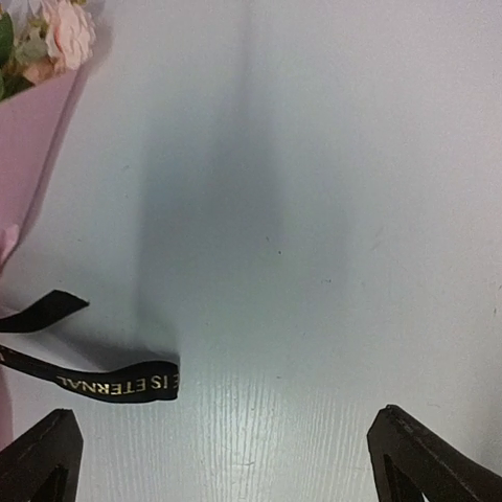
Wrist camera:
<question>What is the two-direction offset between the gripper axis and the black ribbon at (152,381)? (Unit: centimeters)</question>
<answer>left by 5.2 and down by 9.7</answer>
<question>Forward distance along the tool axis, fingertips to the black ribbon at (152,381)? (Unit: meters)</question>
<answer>0.109</answer>
